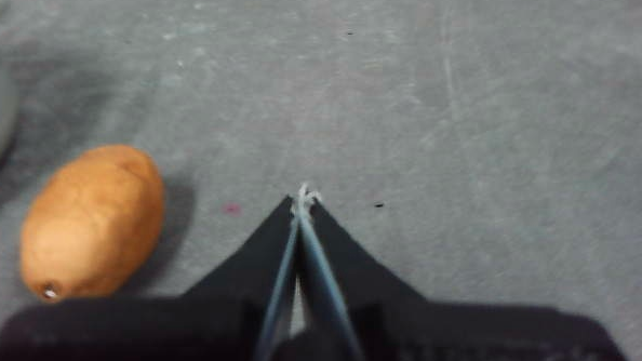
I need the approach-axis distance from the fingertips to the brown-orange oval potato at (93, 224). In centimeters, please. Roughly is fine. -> roughly 7 centimeters
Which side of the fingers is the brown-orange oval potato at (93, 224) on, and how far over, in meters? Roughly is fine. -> 0.10 meters left
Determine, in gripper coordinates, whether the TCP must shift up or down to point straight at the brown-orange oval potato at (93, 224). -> down
